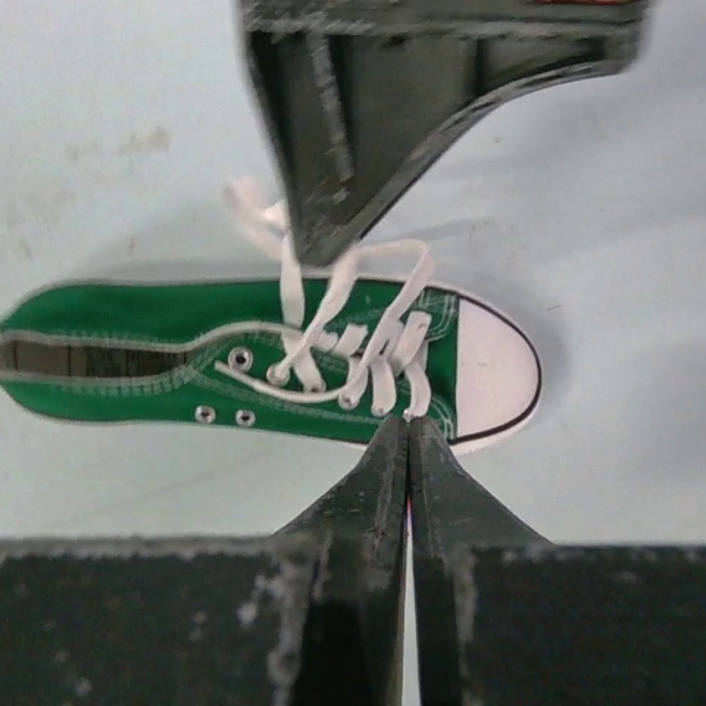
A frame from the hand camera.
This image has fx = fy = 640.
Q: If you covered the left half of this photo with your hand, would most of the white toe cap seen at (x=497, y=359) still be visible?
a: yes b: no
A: a
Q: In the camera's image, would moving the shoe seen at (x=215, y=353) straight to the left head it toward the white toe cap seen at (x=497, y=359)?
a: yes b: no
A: b
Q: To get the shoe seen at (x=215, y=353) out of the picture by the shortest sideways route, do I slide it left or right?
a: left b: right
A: a
